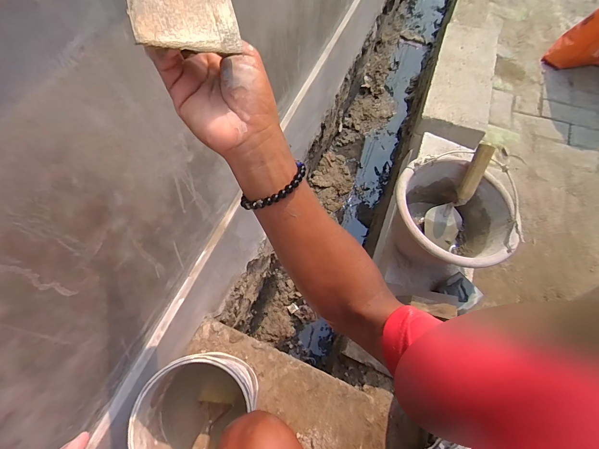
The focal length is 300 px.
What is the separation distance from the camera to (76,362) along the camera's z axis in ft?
1.240

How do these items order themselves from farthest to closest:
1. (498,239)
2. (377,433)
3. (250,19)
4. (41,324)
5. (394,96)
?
(394,96)
(377,433)
(498,239)
(250,19)
(41,324)

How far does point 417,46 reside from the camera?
1.782 metres

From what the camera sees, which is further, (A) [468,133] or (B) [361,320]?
(A) [468,133]

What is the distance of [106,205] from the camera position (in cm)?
34.6

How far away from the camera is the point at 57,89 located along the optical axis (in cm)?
25.8

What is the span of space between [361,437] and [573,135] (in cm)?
119.0

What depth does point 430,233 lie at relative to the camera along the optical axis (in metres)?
0.679

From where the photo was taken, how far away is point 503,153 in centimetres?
106.7

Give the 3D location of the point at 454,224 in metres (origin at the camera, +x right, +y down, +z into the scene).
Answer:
(0.353, 0.001, 0.684)

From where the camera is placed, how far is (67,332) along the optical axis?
35.0 centimetres

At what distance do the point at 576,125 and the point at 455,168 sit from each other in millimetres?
758

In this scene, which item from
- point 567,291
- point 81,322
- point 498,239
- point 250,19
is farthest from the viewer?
point 567,291

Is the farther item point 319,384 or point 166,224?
point 319,384

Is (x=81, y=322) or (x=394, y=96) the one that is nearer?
(x=81, y=322)

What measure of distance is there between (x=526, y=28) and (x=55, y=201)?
1729mm

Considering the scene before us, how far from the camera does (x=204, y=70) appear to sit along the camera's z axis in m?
0.250

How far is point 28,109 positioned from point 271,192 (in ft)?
0.678

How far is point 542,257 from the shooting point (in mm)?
912

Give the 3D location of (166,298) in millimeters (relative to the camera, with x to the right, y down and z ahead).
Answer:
(-237, 131, 532)

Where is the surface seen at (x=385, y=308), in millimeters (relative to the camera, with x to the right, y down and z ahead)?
(92, 89, 320)

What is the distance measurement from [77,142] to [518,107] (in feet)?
4.493

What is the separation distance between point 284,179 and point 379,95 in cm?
154.1
